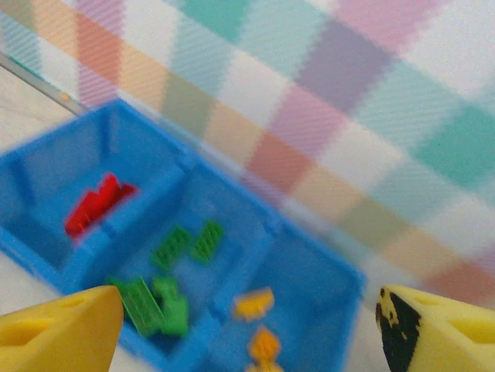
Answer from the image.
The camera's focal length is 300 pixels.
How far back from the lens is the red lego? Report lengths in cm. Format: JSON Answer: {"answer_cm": 41.2}
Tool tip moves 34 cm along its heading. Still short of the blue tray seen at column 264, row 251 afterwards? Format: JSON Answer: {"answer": false}
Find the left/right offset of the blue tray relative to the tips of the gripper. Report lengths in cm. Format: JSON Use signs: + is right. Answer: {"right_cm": 2.3}
